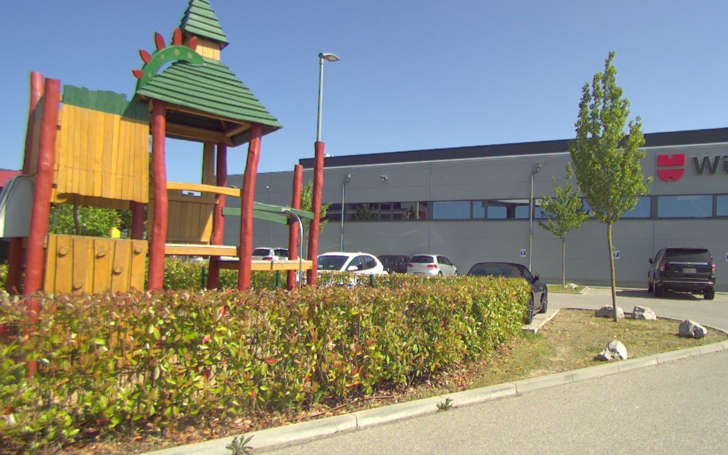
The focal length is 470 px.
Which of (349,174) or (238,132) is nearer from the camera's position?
(238,132)

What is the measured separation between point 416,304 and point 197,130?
15.9 feet

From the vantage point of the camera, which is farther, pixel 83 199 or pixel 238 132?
pixel 238 132

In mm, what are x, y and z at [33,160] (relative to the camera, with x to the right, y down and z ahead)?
(-3689, -709, 5717)

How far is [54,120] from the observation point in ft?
22.6

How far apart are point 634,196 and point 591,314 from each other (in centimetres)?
288

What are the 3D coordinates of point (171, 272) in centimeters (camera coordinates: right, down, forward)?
(-500, 115, 1287)

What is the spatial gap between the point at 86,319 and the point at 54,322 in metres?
0.48

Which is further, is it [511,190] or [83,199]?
[511,190]

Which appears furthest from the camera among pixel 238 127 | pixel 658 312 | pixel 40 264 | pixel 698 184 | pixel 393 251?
pixel 393 251

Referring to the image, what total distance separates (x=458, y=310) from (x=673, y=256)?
15808 millimetres

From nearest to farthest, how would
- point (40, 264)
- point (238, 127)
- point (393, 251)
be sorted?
point (40, 264), point (238, 127), point (393, 251)

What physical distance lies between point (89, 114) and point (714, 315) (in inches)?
542

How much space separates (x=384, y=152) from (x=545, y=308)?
2064 inches

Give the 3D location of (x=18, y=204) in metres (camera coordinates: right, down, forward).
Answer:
(-4.14, -0.25, 6.14)

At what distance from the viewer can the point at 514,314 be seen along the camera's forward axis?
786cm

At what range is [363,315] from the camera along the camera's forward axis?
14.9ft

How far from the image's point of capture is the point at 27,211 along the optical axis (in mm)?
5734

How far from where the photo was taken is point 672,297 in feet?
52.0

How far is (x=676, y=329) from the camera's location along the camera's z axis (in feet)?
27.9

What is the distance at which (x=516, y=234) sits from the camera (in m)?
25.7

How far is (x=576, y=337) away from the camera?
833 cm

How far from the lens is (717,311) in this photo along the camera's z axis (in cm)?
1224
